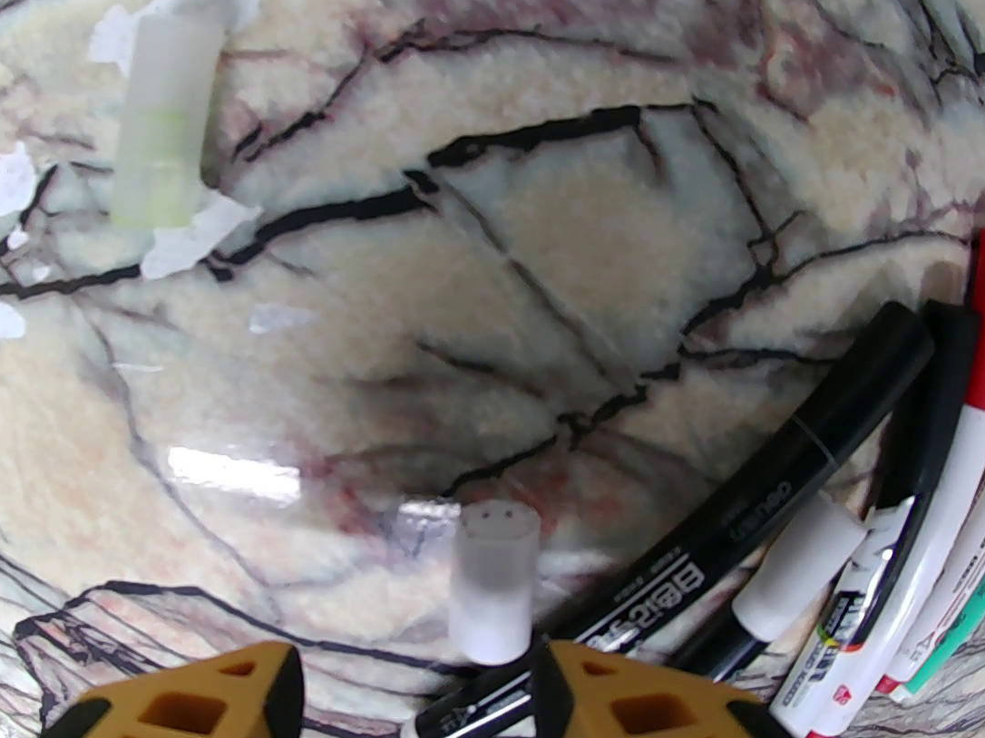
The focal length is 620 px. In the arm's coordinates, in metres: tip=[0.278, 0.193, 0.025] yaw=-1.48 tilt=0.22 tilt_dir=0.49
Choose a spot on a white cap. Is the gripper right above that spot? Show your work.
White cap: at (498, 535)
Going straight down, the gripper lands at: (442, 565)
Error right in the image ≈ 0.010 m
Error up in the image ≈ 0.009 m
Image right, in the arm's axes = (cos(yaw), sin(yaw)) = (cos(-1.48), sin(-1.48)) = (0.091, -0.996)
Image up, in the arm's axes = (-sin(yaw), cos(yaw)) = (0.996, 0.091)
Move = error right × image right + error up × image up = 0.010 × (0.091, -0.996) + 0.009 × (0.996, 0.091) = (0.010, -0.009) m
Target = tip + move = (0.278, 0.193) + (0.010, -0.009) = (0.288, 0.184) m
Distance to move = √(0.010² + (-0.009)²) = 0.013 m
Lined up (within 0.02 m)? 0.013 < 0.02, so yes
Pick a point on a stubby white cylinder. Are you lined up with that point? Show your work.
Stubby white cylinder: at (175, 51)
Going straight down, the gripper lands at: (442, 565)
Error right in the image ≈ -0.047 m
Error up in the image ≈ 0.093 m
Image right, in the arm's axes = (cos(yaw), sin(yaw)) = (cos(-1.48), sin(-1.48)) = (0.091, -0.996)
Image up, in the arm's axes = (-sin(yaw), cos(yaw)) = (0.996, 0.091)
Move = error right × image right + error up × image up = -0.047 × (0.091, -0.996) + 0.093 × (0.996, 0.091) = (0.088, 0.055) m
Target = tip + move = (0.278, 0.193) + (0.088, 0.055) = (0.366, 0.248) m
Distance to move = √(0.088² + 0.055²) = 0.104 m
Lined up (within 0.02 m)? 0.104 ≥ 0.02, so no
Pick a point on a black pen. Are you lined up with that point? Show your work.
Black pen: at (892, 347)
Going straight down, the gripper lands at: (442, 565)
Error right in the image ≈ 0.084 m
Error up in the image ≈ 0.044 m
Image right, in the arm's axes = (cos(yaw), sin(yaw)) = (cos(-1.48), sin(-1.48)) = (0.091, -0.996)
Image up, in the arm's axes = (-sin(yaw), cos(yaw)) = (0.996, 0.091)
Move = error right × image right + error up × image up = 0.084 × (0.091, -0.996) + 0.044 × (0.996, 0.091) = (0.051, -0.080) m
Target = tip + move = (0.278, 0.193) + (0.051, -0.080) = (0.329, 0.113) m
Distance to move = √(0.051² + (-0.080)²) = 0.095 m
Lined up (within 0.02 m)? 0.095 ≥ 0.02, so no
